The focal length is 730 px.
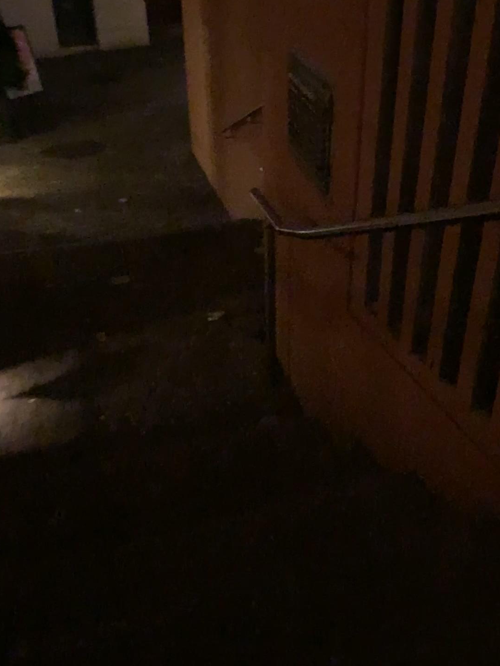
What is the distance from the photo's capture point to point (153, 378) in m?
3.40

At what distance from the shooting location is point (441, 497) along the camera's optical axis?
1.97 m

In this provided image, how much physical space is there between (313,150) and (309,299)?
1.75 ft

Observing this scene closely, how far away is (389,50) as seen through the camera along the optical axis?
177 centimetres

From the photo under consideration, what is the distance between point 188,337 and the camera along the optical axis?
3.69 metres

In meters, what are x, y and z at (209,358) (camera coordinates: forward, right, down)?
(3.54, -0.20, 0.12)

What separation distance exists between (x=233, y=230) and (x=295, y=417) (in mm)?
2186

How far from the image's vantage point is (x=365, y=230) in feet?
6.68

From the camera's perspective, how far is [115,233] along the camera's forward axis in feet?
15.6

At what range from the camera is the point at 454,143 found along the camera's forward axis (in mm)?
1621

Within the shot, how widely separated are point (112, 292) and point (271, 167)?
5.36 feet

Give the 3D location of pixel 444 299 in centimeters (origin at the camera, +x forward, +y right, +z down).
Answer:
(181, 49, -8)

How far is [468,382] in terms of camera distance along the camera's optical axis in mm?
1778

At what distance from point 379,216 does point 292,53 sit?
0.85m

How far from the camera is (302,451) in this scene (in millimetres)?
2527

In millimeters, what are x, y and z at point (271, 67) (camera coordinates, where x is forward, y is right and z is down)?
(2622, 78, -965)
